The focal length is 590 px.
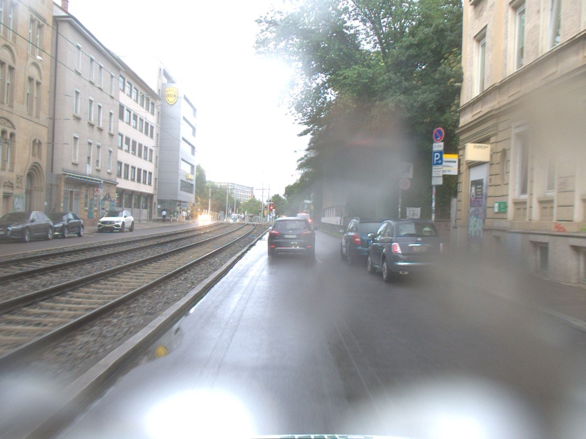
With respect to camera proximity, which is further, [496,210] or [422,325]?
[496,210]

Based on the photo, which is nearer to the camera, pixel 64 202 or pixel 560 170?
pixel 560 170

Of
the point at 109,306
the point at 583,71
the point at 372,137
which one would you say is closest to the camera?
the point at 109,306

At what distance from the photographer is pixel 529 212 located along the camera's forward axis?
15756 mm

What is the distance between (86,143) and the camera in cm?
4836

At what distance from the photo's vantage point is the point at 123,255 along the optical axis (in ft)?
66.0

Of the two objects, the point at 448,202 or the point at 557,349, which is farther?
the point at 448,202

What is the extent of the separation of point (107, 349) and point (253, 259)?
13.6m

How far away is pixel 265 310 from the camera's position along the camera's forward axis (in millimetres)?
9588

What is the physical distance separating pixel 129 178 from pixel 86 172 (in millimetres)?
21338

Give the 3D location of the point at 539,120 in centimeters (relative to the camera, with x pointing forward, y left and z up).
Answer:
(1516, -633, 243)

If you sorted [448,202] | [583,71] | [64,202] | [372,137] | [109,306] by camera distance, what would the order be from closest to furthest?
[109,306] → [583,71] → [448,202] → [372,137] → [64,202]

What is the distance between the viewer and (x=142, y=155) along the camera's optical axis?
75.6 meters

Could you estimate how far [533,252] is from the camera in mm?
15156

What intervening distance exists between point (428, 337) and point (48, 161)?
4097 centimetres

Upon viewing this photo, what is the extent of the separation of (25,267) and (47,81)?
27991 millimetres

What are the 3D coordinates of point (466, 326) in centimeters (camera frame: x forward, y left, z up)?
(831, -244, -144)

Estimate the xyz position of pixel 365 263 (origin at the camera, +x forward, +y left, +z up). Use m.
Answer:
(19.22, -2.35, -1.38)

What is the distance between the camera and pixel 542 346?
7107mm

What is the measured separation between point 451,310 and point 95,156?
150 ft

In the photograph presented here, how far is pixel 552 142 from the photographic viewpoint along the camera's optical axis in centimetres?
1495

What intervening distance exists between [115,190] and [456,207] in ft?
139

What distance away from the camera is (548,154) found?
1504 cm
